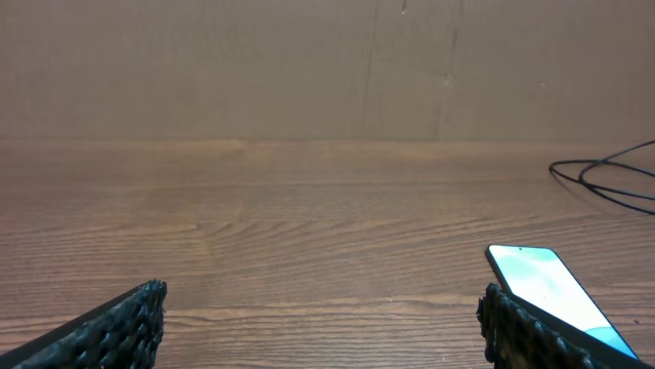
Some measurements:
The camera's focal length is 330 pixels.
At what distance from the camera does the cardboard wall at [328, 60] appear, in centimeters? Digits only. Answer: 55.3
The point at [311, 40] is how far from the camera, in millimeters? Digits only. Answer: 534
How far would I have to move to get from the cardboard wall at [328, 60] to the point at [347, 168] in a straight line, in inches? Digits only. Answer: 7.3
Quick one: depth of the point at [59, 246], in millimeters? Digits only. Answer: 343
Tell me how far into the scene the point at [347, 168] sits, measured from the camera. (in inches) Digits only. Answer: 20.6
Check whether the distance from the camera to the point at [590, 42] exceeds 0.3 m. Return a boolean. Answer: true
